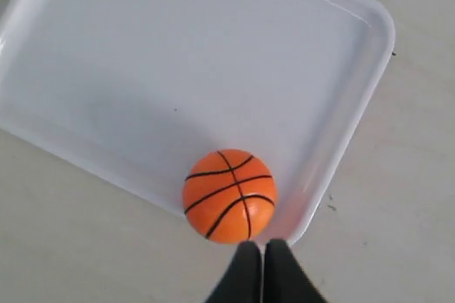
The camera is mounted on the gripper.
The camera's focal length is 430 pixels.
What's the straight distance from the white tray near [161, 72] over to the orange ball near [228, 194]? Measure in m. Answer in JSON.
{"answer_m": 0.123}

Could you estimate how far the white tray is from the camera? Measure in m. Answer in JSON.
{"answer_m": 0.318}

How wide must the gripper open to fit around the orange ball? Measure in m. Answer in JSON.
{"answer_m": 0.057}

